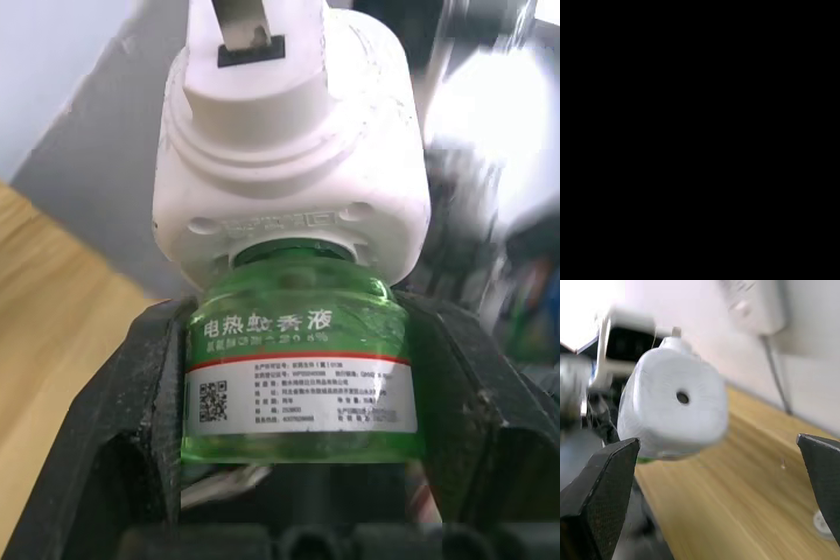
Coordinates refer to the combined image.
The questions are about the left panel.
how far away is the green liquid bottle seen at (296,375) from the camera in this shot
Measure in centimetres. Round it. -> 7 centimetres
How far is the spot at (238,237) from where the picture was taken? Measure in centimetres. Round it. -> 8 centimetres
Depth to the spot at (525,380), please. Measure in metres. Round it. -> 0.07 metres
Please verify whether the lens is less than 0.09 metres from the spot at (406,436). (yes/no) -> Yes
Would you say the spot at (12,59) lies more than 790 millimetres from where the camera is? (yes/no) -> No
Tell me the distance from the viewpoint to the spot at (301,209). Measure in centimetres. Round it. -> 8 centimetres
